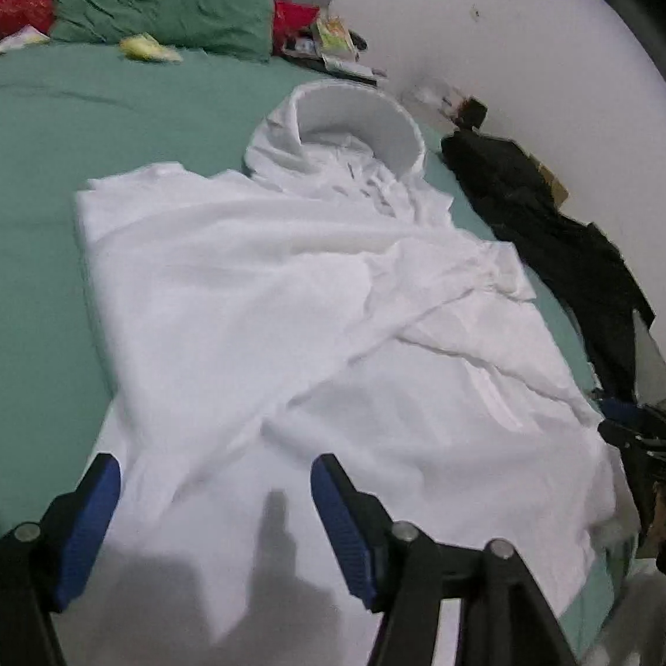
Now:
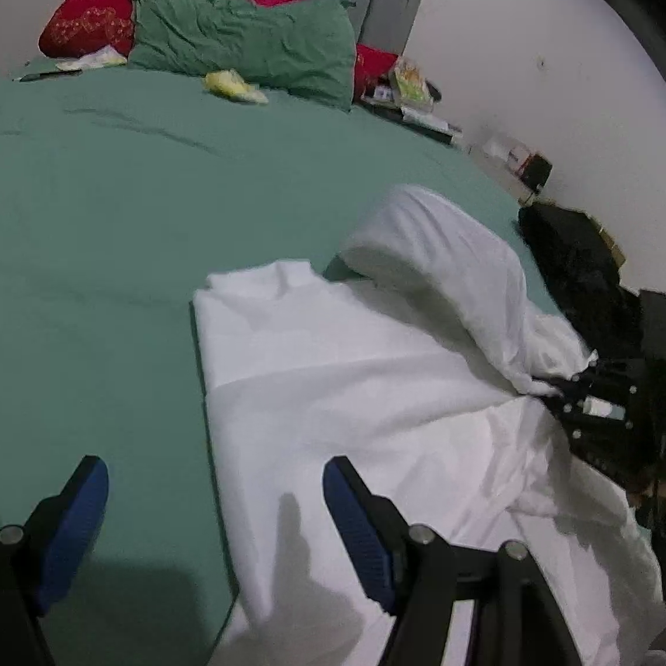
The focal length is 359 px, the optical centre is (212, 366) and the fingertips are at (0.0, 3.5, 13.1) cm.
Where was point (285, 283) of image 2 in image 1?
[155, 175]
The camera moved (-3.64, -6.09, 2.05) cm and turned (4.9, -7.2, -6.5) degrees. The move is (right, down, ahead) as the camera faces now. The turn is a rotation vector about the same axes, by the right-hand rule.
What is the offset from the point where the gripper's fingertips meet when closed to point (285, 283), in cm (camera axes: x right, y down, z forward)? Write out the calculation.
Match in image 1: (155, 175)
Lens distortion: too large to triangulate
Estimated depth ≈ 23.9 cm
Right of the camera ≈ 5.1 cm
Down from the camera ≈ -5.7 cm
Offset = (right, down, depth) - fingertips = (5.1, -5.7, 23.9) - (0.0, 3.5, 13.1) = (5.1, -9.2, 10.8) cm
Is that point where the fingertips would close? no
